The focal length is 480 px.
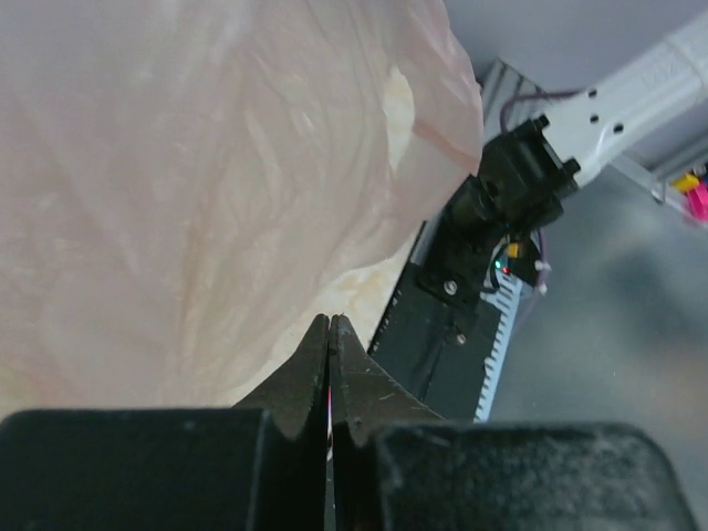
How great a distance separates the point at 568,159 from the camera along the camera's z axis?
15.64 inches

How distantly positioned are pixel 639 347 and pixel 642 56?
343mm

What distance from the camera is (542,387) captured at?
19.54 inches

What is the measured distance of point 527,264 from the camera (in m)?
0.557

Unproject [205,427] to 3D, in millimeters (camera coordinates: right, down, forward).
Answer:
(-10, 11, 33)

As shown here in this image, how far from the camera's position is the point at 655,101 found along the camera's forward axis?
37.2 cm

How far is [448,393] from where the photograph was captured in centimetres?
44.9

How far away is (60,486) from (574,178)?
0.432 m

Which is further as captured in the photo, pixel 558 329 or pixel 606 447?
pixel 558 329

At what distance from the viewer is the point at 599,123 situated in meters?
0.387

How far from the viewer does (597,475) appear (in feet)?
0.103

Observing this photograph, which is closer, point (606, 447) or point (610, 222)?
point (606, 447)

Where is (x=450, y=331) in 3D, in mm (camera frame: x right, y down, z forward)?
(95, 65, 478)

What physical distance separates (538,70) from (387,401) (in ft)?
2.414

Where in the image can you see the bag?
(164, 199)

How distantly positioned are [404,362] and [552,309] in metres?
0.205

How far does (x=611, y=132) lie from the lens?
384 mm

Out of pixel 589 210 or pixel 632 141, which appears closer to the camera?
pixel 632 141
